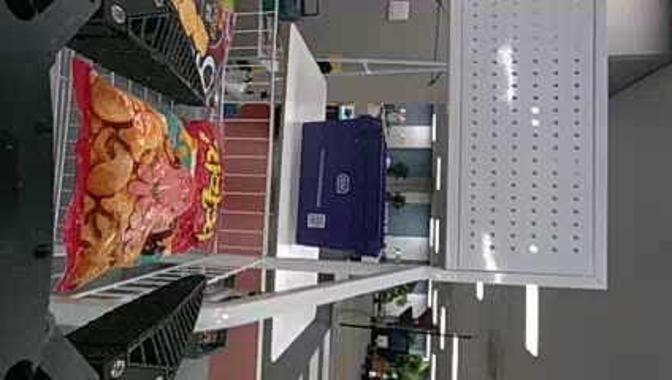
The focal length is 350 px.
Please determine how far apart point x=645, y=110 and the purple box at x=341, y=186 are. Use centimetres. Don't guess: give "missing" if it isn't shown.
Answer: 207.8
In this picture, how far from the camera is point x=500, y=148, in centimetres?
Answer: 44.3
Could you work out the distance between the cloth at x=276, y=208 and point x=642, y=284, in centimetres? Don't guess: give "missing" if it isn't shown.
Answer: missing
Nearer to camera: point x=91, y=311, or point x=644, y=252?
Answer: point x=91, y=311
